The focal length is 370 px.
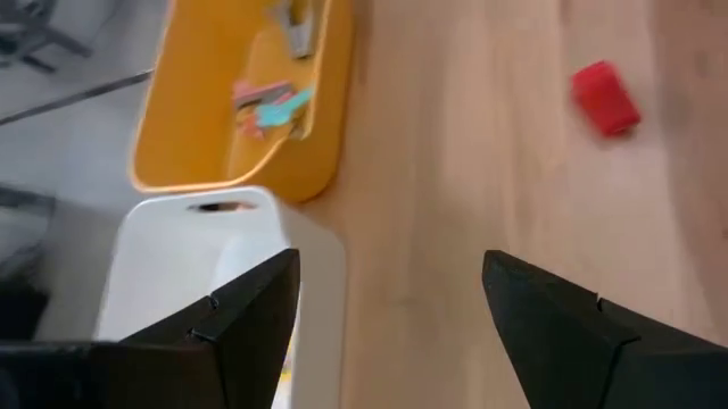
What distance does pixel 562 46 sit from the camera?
22.0cm

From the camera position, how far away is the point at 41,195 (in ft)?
7.907

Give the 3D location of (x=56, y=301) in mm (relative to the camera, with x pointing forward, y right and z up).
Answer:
(2046, -1743, -530)

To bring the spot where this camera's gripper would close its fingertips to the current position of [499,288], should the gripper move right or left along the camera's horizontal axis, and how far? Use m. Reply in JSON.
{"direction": "right", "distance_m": 0.025}

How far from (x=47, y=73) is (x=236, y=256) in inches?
148.79

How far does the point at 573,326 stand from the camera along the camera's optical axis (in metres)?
0.068

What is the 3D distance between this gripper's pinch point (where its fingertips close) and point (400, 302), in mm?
124

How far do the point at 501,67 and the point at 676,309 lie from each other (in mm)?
163

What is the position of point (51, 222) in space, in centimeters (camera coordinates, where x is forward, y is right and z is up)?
(231.3, -199.9, -9.2)

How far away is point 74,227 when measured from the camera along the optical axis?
85.17 inches

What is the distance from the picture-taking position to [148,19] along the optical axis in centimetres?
238.3

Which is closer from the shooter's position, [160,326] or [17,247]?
[160,326]

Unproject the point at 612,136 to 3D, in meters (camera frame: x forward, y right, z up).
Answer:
(0.194, 0.131, 0.038)

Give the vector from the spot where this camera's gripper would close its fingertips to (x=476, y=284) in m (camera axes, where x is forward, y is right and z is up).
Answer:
(0.099, 0.052, -0.025)

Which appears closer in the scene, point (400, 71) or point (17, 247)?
point (400, 71)

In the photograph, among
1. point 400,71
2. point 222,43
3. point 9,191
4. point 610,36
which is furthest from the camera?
point 9,191

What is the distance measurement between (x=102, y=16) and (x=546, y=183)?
355.7cm

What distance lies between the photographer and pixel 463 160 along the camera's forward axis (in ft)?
0.760

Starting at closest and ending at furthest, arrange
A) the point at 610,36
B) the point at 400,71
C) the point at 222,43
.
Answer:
the point at 610,36, the point at 400,71, the point at 222,43

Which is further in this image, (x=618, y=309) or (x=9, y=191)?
(x=9, y=191)

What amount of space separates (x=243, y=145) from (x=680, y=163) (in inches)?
11.87

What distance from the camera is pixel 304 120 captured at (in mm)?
280

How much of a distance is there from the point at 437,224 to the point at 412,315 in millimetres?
57

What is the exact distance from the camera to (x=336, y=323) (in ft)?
0.758

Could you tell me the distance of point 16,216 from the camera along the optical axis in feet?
7.592

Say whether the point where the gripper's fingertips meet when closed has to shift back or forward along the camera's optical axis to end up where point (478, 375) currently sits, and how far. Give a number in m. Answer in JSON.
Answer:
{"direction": "forward", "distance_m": 0.087}

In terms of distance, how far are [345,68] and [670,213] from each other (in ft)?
0.728
